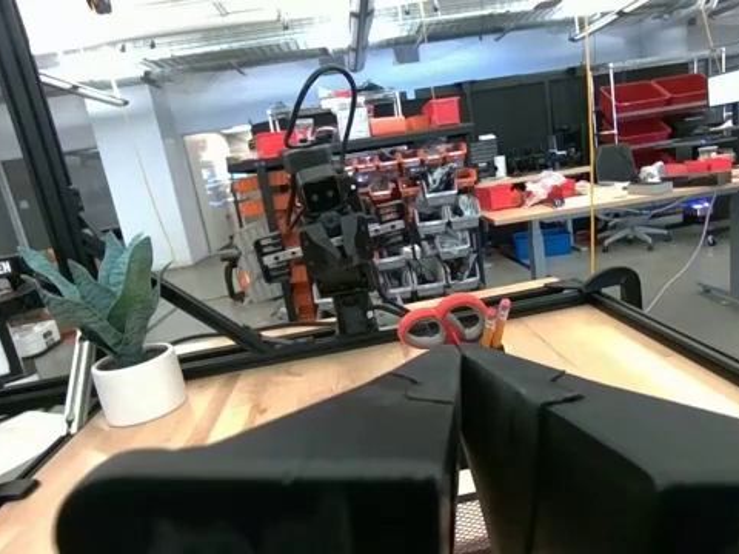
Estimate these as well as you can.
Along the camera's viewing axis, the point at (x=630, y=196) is 227cm out.
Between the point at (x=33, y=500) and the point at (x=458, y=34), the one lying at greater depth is the point at (x=458, y=34).
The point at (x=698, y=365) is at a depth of 51cm.
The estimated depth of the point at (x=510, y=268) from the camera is 378cm.
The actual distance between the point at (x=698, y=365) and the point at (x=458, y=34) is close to 480cm.
